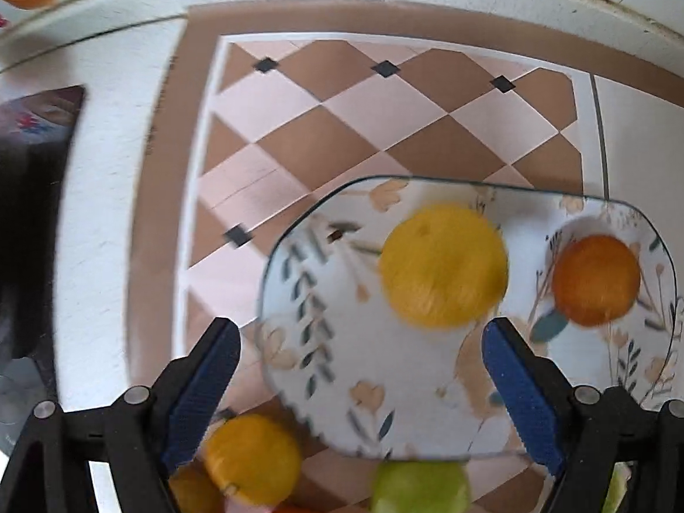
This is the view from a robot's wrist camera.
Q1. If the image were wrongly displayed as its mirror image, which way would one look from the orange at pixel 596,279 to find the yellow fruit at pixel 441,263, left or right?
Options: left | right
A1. right

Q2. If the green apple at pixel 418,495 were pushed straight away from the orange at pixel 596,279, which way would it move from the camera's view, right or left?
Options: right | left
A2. left

